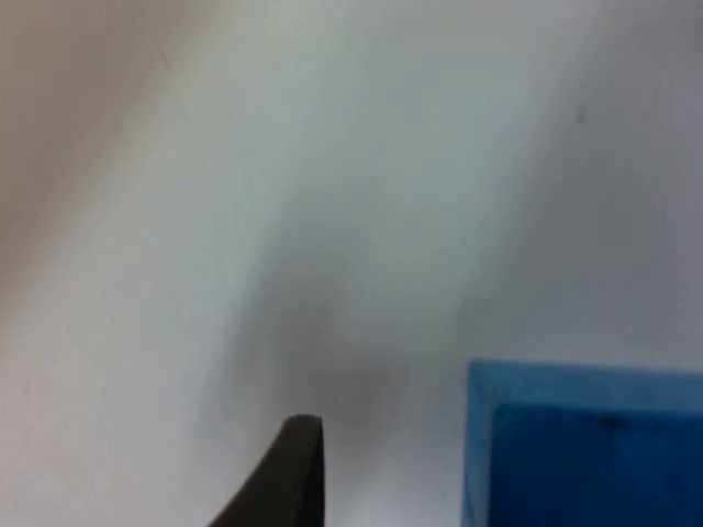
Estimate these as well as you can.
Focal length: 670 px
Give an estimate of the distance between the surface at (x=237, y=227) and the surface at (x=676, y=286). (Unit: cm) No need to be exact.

About 9 cm, straight-line.

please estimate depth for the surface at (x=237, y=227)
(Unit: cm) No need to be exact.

The surface at (x=237, y=227) sits about 15 cm away.

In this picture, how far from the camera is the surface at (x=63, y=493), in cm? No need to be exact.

Estimated at 15 cm.

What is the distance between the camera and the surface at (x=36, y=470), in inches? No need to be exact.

It's 6 in away.

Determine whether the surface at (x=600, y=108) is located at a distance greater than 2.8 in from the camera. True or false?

True.

